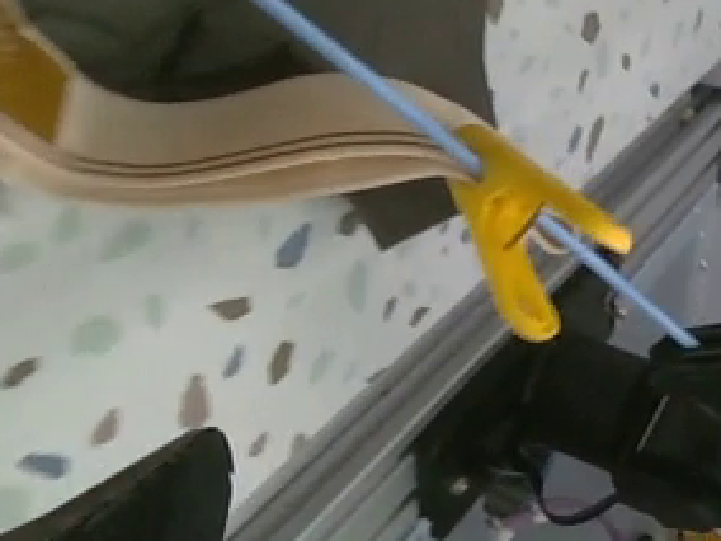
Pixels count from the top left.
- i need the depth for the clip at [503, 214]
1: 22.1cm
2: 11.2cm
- 1: 22.1cm
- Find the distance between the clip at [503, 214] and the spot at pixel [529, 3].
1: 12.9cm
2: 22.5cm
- 2: 22.5cm
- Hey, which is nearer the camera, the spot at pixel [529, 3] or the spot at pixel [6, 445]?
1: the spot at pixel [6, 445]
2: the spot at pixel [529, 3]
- 1: the spot at pixel [6, 445]
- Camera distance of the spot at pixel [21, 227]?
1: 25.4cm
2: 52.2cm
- 1: 25.4cm
